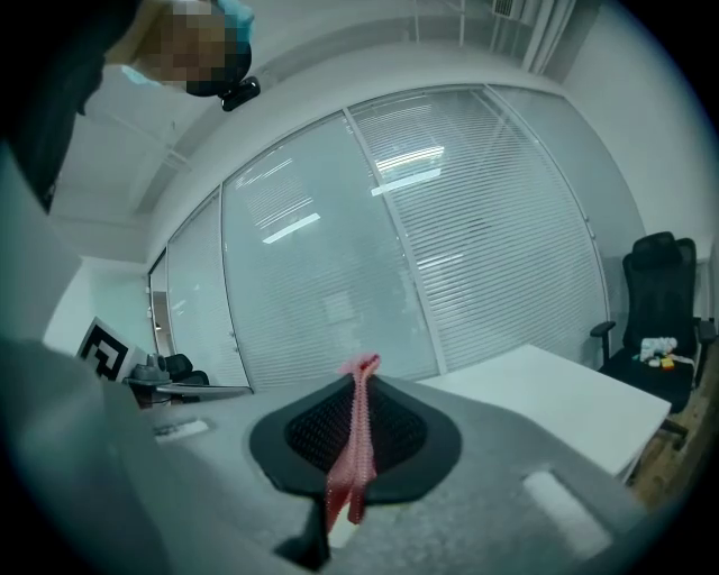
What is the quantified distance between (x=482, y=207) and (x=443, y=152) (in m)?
0.366

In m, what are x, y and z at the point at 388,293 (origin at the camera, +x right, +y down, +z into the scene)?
(0.122, 0.032, 0.716)

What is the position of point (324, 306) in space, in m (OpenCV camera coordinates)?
(-0.166, 0.093, 0.778)

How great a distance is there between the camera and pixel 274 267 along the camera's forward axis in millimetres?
853

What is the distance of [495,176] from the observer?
62.4 centimetres

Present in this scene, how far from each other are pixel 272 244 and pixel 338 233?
1.297ft

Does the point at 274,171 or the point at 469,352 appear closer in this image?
the point at 469,352

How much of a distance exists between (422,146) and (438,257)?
629 millimetres

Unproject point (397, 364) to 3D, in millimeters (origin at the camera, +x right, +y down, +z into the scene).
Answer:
(163, 340, 688)

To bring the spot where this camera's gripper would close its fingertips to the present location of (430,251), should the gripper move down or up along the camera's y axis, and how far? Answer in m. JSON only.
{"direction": "up", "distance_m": 0.204}

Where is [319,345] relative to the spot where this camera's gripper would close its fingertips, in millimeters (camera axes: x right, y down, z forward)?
(-184, 229, 665)

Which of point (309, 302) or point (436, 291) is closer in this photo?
point (436, 291)

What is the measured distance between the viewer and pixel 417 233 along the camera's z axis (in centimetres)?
70.4

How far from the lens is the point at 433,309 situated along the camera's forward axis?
666mm

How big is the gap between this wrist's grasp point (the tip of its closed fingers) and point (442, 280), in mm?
665

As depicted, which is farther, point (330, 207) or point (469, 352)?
point (330, 207)

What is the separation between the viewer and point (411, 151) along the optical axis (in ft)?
2.411

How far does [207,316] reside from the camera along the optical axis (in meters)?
0.979

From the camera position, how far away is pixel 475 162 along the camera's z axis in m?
0.651

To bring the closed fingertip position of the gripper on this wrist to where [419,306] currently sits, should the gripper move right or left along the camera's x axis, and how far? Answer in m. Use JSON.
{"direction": "right", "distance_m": 0.259}

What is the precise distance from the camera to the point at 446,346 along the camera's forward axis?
0.638 meters

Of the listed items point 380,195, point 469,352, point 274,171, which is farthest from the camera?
point 274,171

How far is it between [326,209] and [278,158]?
620 millimetres

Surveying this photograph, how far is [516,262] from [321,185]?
3.361 feet

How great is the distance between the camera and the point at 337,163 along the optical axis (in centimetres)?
81.5

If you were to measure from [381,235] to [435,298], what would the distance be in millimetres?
360

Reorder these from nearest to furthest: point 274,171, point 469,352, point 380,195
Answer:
point 469,352 < point 380,195 < point 274,171
